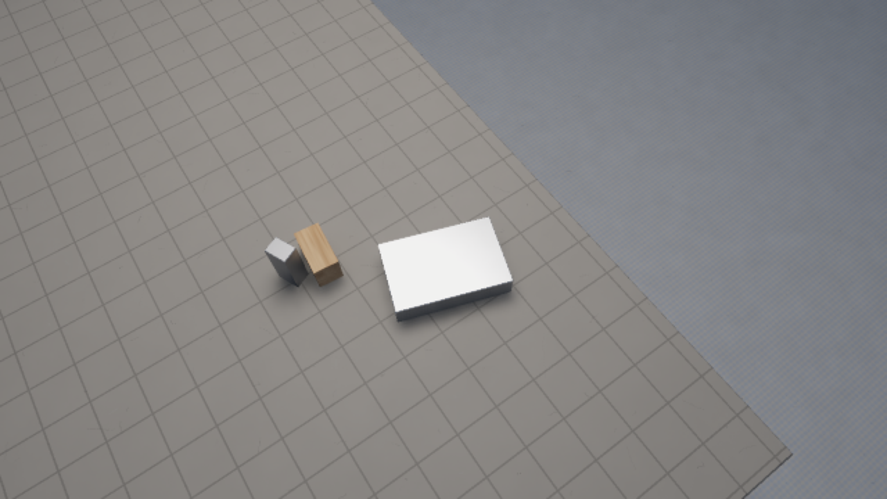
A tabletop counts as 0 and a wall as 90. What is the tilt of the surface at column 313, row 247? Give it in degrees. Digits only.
0

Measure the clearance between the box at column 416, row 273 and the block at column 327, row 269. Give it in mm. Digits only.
43

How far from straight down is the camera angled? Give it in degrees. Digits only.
28

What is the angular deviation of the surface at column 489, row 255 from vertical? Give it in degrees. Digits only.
90

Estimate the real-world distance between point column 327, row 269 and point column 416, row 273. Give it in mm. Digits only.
93

